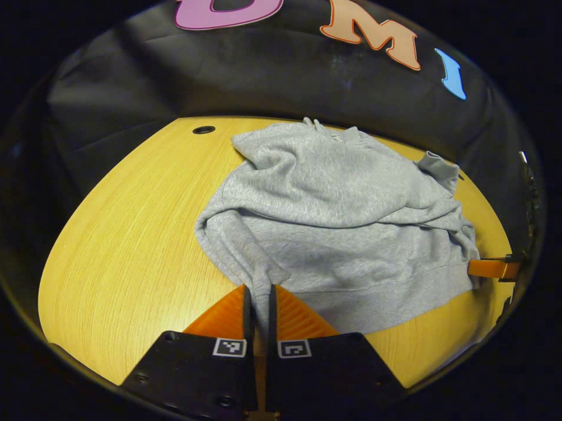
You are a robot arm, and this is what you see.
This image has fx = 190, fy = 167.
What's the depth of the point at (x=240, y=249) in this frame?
around 15.5 cm
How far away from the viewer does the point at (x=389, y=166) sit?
around 26.0 cm
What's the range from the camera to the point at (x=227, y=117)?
around 44.1 cm
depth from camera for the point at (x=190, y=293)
around 13.1 cm
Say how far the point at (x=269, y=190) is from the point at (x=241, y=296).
around 12.2 cm
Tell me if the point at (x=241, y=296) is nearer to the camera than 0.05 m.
no
